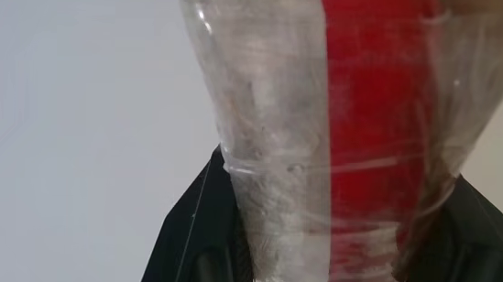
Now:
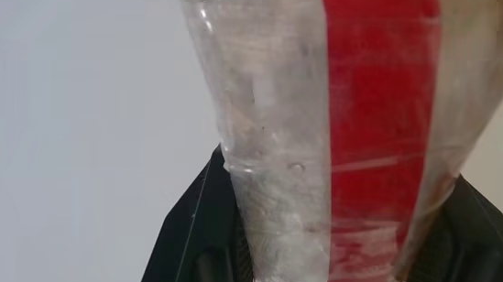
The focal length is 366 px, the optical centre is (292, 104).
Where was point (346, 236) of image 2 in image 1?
moved
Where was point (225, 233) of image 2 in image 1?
on the gripper
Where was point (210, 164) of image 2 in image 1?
on the gripper
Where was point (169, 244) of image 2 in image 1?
on the gripper
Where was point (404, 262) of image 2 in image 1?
on the gripper
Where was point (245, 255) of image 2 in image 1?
on the gripper
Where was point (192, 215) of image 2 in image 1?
on the gripper
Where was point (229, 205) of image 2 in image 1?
on the gripper
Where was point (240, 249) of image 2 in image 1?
on the gripper
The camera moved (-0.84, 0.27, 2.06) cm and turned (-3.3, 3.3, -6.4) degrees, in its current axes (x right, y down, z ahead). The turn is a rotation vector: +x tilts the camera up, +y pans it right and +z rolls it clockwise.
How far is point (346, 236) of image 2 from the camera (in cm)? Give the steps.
In image 1: it moved, so can't triangulate
Estimated depth ~ 6.5 cm
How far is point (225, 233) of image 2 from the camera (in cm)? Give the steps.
In image 1: it moves with the camera, so can't triangulate
Estimated depth ~ 6.2 cm
